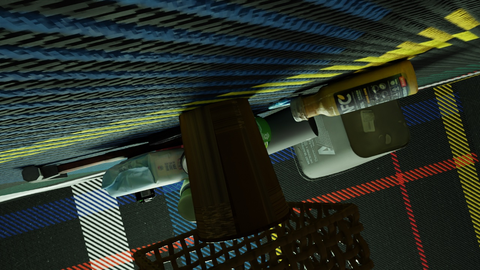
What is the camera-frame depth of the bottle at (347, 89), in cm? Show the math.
Edges: (292, 114), (415, 75)
Actual size across the line of sight ≈ 20.4 cm
Apparent size = sqrt((415 - 292)^2 + (114 - 75)^2) = 129 px
Focal length ≈ 340 px
Distance from the camera = focal length * actual size / apparent size = 340 * 20.4 / 129 = 53.8 cm
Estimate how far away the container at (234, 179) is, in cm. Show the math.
Edges: (212, 104), (247, 236)
Actual size across the line of sight ≈ 19.0 cm
Apparent size = sqrt((247 - 212)^2 + (236 - 104)^2) = 137 px
Distance from the camera = focal length * actual size / apparent size = 340 * 19.0 / 137 = 47.2 cm
